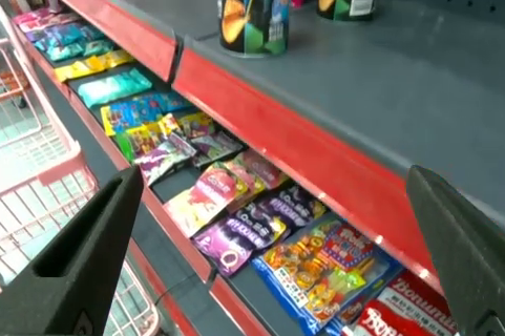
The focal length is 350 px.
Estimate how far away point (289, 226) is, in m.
0.686
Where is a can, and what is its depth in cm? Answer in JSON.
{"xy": [252, 19], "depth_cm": 27.8}
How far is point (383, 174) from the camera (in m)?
0.204
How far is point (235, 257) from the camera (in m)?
0.640
